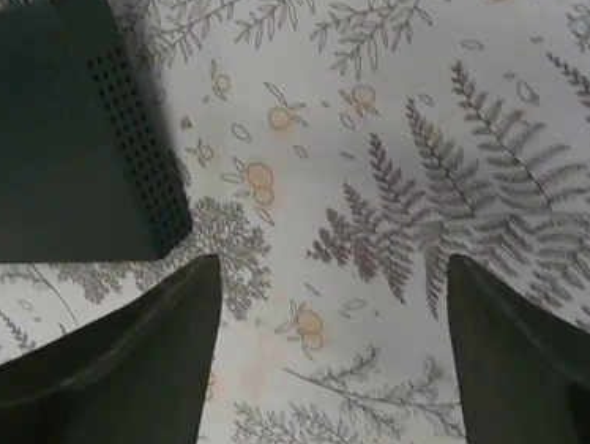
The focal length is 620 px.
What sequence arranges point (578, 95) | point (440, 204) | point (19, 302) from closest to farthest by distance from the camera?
point (578, 95)
point (440, 204)
point (19, 302)

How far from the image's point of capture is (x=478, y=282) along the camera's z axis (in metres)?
0.12

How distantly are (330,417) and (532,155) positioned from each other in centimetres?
13.2

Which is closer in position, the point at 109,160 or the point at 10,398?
the point at 10,398

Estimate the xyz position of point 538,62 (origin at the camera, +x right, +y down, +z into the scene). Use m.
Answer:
(0.075, -0.049, 0.183)

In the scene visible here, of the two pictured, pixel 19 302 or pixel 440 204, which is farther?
pixel 19 302

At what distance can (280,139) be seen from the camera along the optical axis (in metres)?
0.23

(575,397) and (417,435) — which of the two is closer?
(575,397)

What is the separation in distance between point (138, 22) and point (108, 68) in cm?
2.8

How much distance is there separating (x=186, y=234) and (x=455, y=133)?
115 millimetres

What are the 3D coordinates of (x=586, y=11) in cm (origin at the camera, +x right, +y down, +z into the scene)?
(8.6, -6.2, 17.3)

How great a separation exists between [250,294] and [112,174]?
71 millimetres

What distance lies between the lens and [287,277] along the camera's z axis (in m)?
0.24

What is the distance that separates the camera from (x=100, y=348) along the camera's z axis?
9.2 centimetres

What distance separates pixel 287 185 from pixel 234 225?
0.03 metres

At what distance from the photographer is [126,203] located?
231 millimetres

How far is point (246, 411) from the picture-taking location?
0.27m

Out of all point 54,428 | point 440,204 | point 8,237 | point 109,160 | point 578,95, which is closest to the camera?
point 54,428

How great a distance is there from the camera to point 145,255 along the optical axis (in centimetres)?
23.9

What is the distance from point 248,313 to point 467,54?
133 millimetres

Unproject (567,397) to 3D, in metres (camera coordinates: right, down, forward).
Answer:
(0.031, 0.020, 0.070)

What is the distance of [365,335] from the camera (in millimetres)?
235

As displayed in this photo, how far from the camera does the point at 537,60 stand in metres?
0.18
